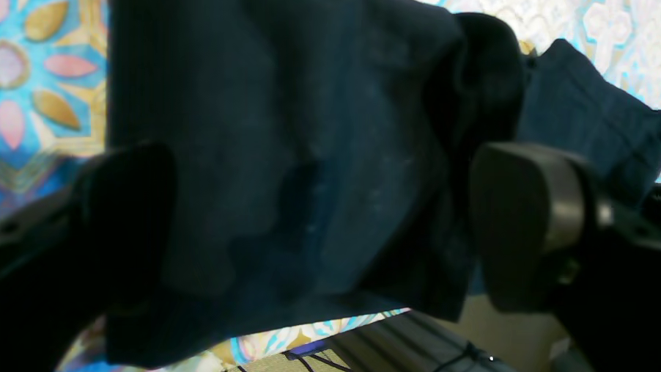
- Along the viewing direction, how far away is pixel column 346, row 307?
- Roughly 202 millimetres from the viewpoint.
- Camera-to-pixel column 176, row 121 range?
- About 149 millimetres.
- Which is the far one, pixel column 276, row 81 or pixel column 559, row 116?
- Looks like pixel column 559, row 116.
